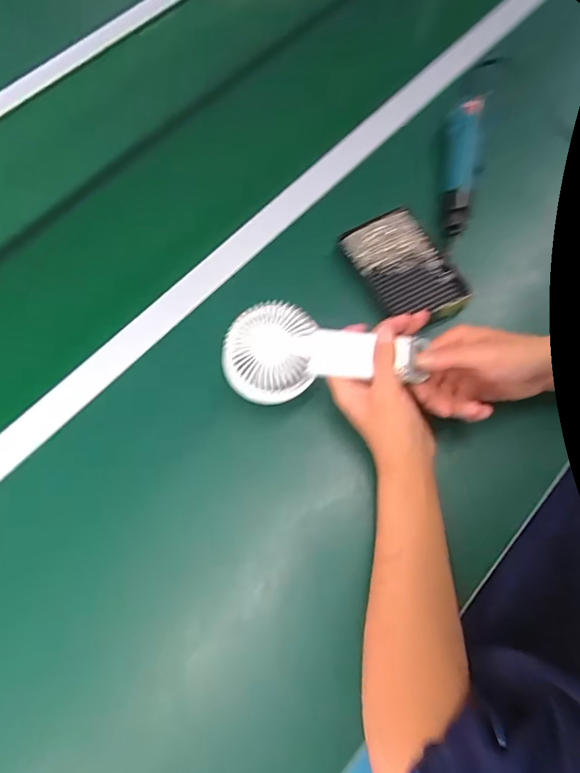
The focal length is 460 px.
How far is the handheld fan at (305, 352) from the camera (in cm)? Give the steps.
Edges: (222, 371), (425, 340)
Real size ≈ 18.7 cm
Apparent size = √((425 - 222)² + (371 - 340)²) = 205 px
Distance = focal length · real size / apparent size = 460 · 18.7 / 205 = 42.0 cm
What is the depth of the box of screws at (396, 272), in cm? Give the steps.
Edges: (371, 220), (442, 321)
Real size ≈ 13.9 cm
Apparent size = √((442 - 371)² + (321 - 220)²) = 123 px
Distance = focal length · real size / apparent size = 460 · 13.9 / 123 = 52.0 cm
